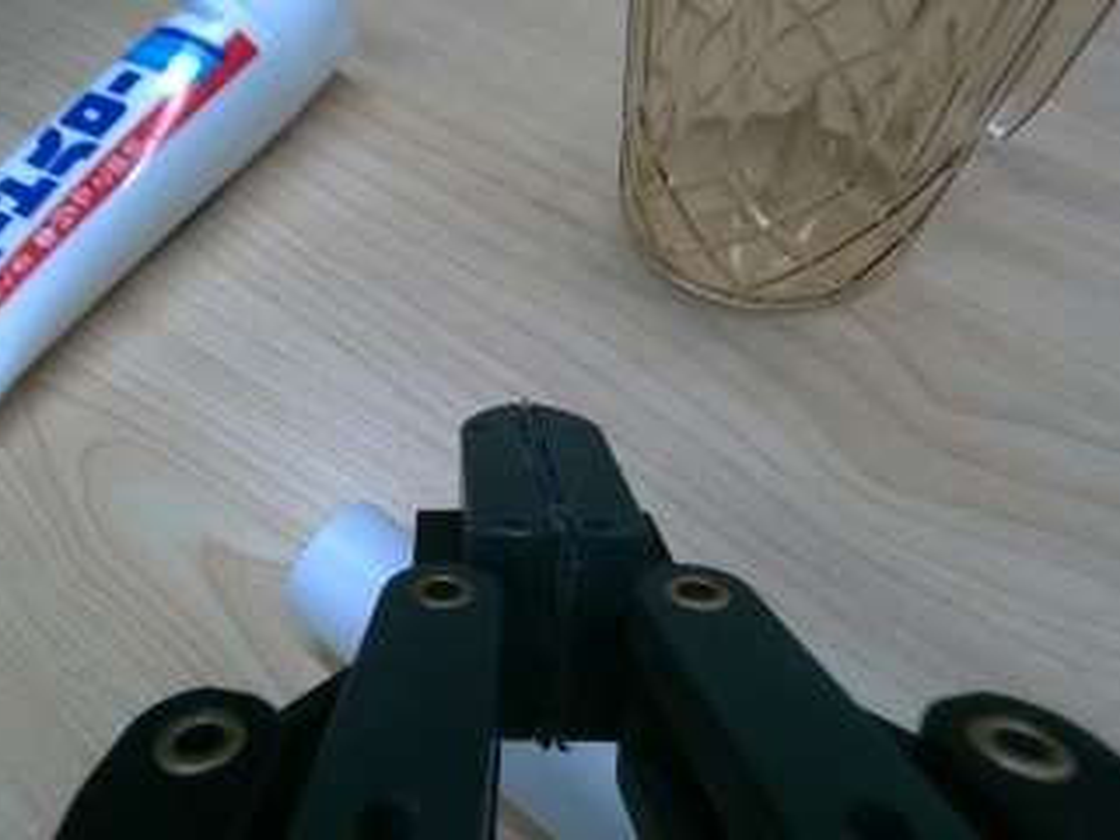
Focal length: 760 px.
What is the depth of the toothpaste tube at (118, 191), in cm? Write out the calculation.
Real size ≈ 3.8 cm
Opposite edges: (52, 123), (162, 236)
Size in pixels = √((162 − 52)² + (236 − 123)²) = 158 px
Distance from the camera = focal length × real size / size in pixels = 760 × 3.8 / 158 = 18.3 cm
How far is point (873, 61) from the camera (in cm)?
11.9
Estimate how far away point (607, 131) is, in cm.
21.3
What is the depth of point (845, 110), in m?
0.128
